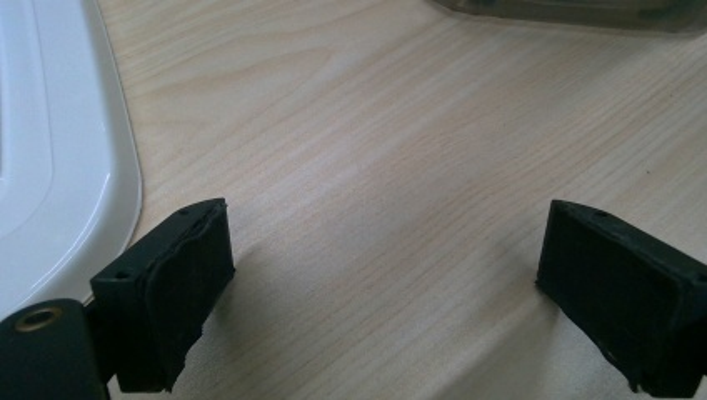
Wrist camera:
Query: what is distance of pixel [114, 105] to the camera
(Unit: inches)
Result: 5 inches.
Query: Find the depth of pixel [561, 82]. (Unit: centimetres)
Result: 14 centimetres.
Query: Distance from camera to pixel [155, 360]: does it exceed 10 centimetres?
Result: No.
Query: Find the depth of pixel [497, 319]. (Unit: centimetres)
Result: 10 centimetres.
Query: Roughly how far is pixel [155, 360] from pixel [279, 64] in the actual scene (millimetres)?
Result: 113 millimetres.
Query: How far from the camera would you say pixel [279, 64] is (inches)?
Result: 6 inches.
